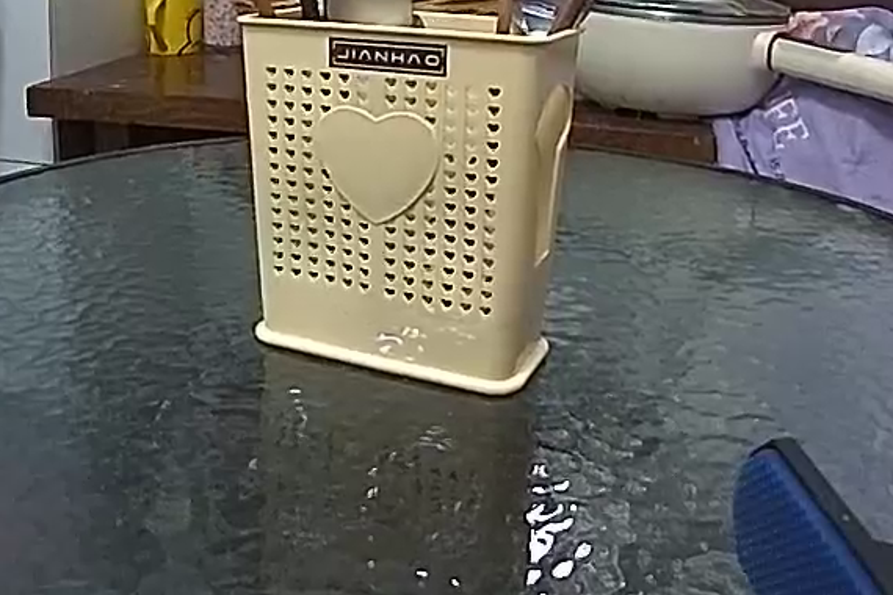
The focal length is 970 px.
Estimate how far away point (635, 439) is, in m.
0.379
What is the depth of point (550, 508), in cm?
33.2
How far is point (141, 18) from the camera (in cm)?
142.3
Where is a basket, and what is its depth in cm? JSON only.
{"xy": [401, 151], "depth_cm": 40.4}
